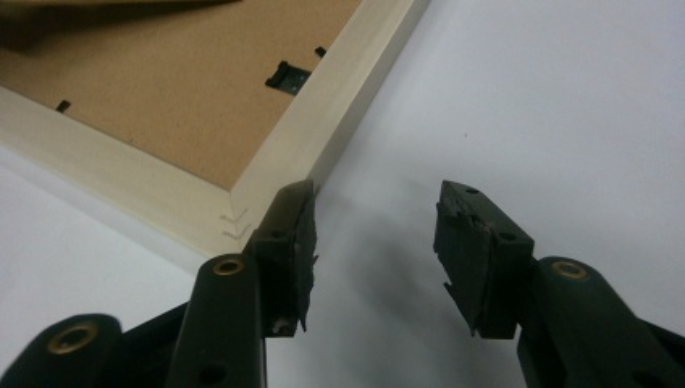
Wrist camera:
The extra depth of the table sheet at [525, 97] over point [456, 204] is 2.6in.
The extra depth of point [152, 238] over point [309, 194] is 1.9in.
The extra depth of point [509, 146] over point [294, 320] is 2.8in.
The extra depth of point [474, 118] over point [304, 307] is 2.9in.
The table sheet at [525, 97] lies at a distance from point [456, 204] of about 3.8in.
